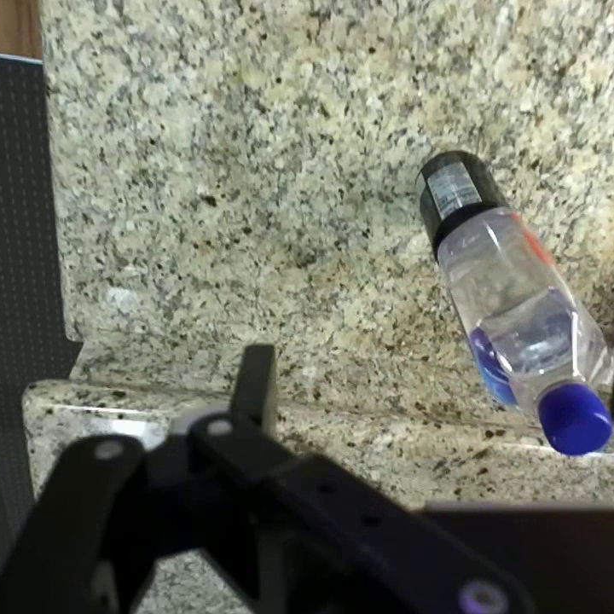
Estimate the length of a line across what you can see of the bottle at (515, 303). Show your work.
Physical size: about 6.0 cm
Edges: (466, 337), (558, 274)
Apparent size = sqrt((558 - 466)^2 + (337 - 274)^2) = 112 px
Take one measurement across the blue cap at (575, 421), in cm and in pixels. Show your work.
Physical size: about 3.3 cm
Edges: (558, 386), (590, 451)
Apparent size = sqrt((590 - 558)^2 + (451 - 386)^2) = 72 px
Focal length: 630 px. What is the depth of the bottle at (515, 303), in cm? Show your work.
Depth = focal length * physical size / apparent size = 630 * 6.0 / 112 = 33.8 cm
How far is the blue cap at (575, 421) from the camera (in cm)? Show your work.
Depth = focal length * physical size / apparent size = 630 * 3.3 / 72 = 28.9 cm
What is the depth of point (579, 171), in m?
0.540
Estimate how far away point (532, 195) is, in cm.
55.3
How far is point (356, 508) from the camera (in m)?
0.087
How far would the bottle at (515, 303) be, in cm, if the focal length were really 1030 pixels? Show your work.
Depth = focal length * physical size / apparent size = 1030 * 6.0 / 112 = 55.2 cm
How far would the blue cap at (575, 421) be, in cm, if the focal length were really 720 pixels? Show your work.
Depth = focal length * physical size / apparent size = 720 * 3.3 / 72 = 33.0 cm
